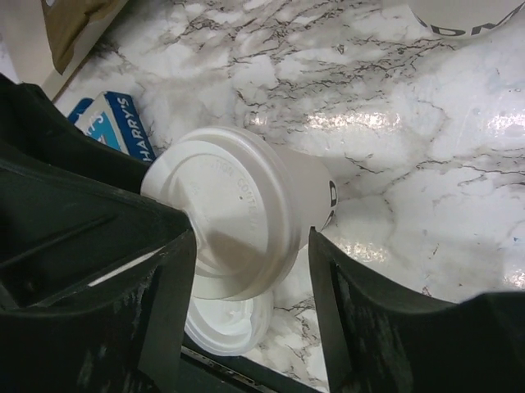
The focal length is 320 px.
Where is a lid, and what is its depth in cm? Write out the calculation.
Location: (221, 175)
Edge pixels: (189, 134), (268, 289)
Size in pixels = sqrt((268 - 189)**2 + (289 - 134)**2) = 174 px
True size ~ 8.6 cm
Distance = focal length * true size / size in pixels = 320 * 8.6 / 174 = 15.8 cm
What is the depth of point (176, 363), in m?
0.116
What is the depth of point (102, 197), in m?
0.143
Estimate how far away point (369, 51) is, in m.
0.223
